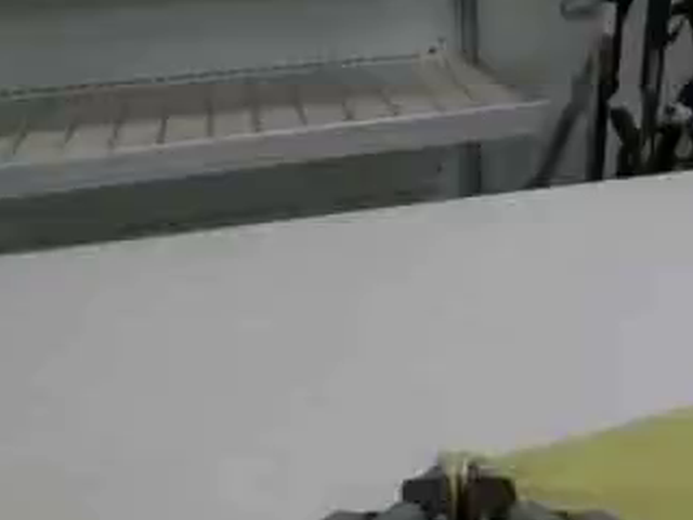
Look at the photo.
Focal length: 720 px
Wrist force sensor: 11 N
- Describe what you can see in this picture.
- A gripper at the bottom edge is at a piece of yellow material on a white surface, with an empty slatted shelf and some dark equipment in the background.
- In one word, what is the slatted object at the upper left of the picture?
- Shelf
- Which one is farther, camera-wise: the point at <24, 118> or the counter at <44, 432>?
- The point at <24, 118>.
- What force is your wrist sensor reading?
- The wrist force sensor reads 11 N.
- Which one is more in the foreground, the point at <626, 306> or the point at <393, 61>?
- The point at <626, 306>.
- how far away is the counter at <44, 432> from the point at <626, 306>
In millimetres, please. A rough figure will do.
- 246mm.
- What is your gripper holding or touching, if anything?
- It appears to be gripping the edge of a piece of yellow material.
